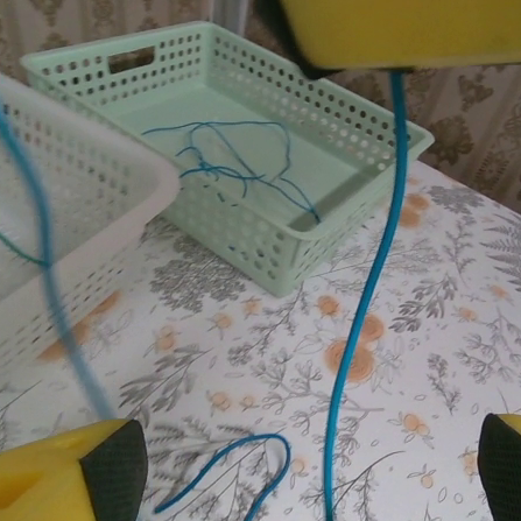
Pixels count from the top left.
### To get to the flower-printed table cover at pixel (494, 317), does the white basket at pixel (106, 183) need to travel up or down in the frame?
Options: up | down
down

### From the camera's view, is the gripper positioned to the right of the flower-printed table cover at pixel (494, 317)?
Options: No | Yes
No

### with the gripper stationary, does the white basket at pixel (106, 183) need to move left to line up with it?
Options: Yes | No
No

